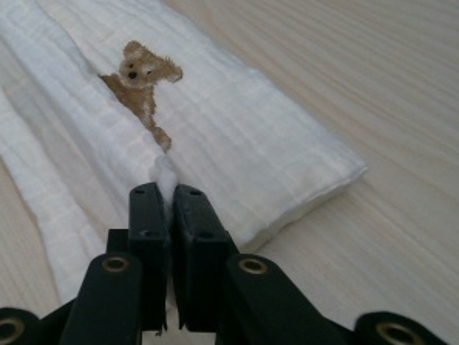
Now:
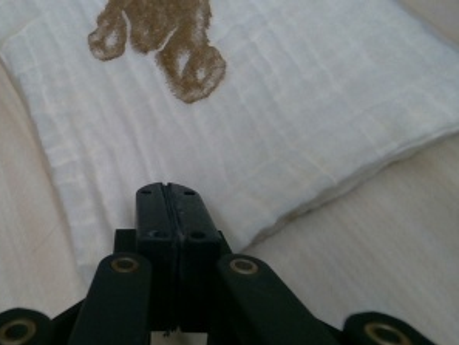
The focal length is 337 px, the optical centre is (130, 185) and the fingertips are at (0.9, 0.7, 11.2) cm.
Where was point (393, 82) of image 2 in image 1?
[299, 147]
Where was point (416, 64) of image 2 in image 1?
[312, 135]
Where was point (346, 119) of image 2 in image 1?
[271, 174]
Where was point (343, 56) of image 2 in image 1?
[261, 129]
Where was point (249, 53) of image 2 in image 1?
[188, 130]
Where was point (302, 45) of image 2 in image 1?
[229, 123]
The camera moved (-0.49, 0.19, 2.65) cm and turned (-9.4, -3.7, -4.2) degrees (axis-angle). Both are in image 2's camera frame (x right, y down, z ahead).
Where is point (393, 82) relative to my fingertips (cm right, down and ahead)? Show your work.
In image 1: (299, 147)
Lens distortion: small
Corrected for the turn = (299, 147) rotated by (9.4, 3.7, 4.2) degrees = (338, 101)
Parallax in x = 338 − 393 = -55 px
Pixels from centre = 338 − 130 = 208 px
Depth = (focal length × move right − pixels from centre × move ahead) / parallax = (337 × (-0.49) − 208 × 2.65) / (-55) = (-165.13 − 551.2) / (-55) = -716.33 / (-55) = 13.0 cm
Right of the camera = (x − centre x) × depth / focal length = (393 − 130) × 13.0 / 337 = 10.1 cm
Down from the camera = (y − centre y) × depth / focal length = (82 − 185) × 13.0 / 337 = -4.0 cm
From the fingertips = (right, down, depth) − fingertips = (10.1, -4.0, 13.0) − (0.9, 0.7, 11.2) = (9.2, -4.7, 1.8) cm
Between the fingers? no
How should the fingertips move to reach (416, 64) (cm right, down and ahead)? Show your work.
In image 1: (312, 135)
Lens distortion: small
Corrected for the turn = (312, 135) rotated by (9.4, 3.7, 4.2) degrees = (354, 89)
Parallax in x = 354 − 416 = -62 px
Pixels from centre = 354 − 130 = 224 px
Depth = (focal length × move right − pixels from centre × move ahead) / parallax = (337 × (-0.49) − 224 × 2.65) / (-62) = (-165.13 − 593.6) / (-62) = -758.73 / (-62) = 12.2 cm
Right of the camera = (x − centre x) × depth / focal length = (416 − 130) × 12.2 / 337 = 10.4 cm
Down from the camera = (y − centre y) × depth / focal length = (64 − 185) × 12.2 / 337 = -4.4 cm
From the fingertips = (right, down, depth) − fingertips = (10.4, -4.4, 12.2) − (0.9, 0.7, 11.2) = (9.5, -5.1, 1.0) cm
Between the fingers? no
